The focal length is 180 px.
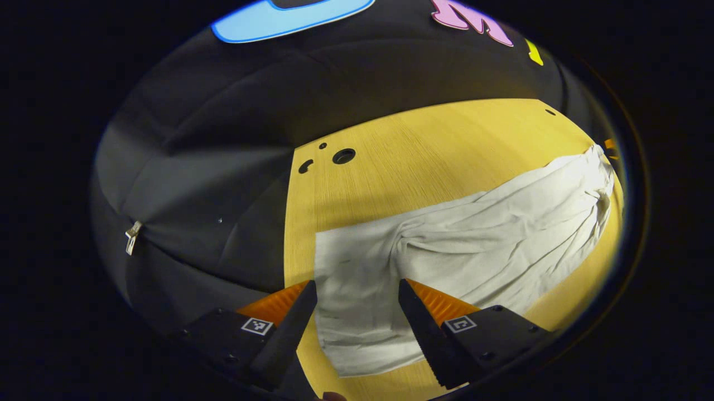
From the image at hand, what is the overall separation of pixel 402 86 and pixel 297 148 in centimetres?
33.6

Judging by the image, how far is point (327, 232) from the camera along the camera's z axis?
26.1 cm

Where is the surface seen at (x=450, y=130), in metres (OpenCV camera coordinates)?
(0.208, -0.188, 0.329)

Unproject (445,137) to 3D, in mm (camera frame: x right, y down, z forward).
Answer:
(186, -159, 319)

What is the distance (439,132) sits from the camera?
33.2 cm

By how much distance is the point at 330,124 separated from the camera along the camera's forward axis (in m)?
0.40

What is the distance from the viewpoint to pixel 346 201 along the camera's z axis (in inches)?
11.48

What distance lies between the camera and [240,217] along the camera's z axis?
445 millimetres

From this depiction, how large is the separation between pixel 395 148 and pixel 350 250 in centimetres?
24.2

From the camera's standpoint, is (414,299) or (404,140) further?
(404,140)

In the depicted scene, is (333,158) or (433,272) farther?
(333,158)

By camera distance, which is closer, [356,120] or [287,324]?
[287,324]

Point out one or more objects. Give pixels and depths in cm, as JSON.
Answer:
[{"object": "yellow wooden counter", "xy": [423, 144], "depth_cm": 32.4}, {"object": "white trousers", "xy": [479, 233], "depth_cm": 17.4}]

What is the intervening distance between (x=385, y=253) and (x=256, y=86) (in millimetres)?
407

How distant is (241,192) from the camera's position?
43.0 cm

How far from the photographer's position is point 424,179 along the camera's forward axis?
269 mm

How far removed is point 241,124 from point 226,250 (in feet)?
1.26

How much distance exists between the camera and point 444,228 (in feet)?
0.67
